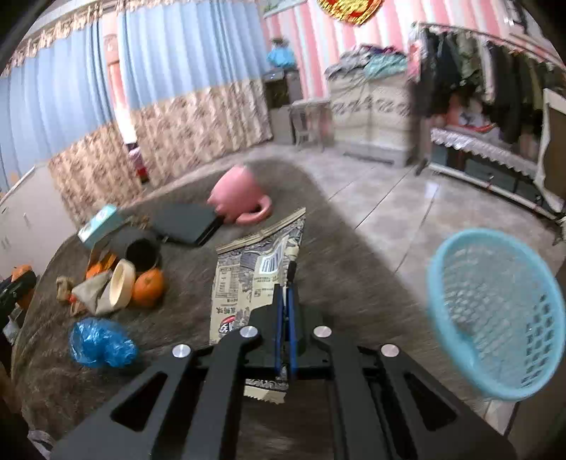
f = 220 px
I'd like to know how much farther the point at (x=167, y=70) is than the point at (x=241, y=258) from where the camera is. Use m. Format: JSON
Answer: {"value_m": 1.47}
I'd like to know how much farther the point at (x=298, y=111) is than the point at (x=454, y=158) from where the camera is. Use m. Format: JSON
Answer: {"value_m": 1.04}
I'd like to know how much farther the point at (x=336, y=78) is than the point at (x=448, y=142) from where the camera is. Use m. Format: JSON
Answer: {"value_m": 0.30}
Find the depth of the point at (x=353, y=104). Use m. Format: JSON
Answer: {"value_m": 1.62}
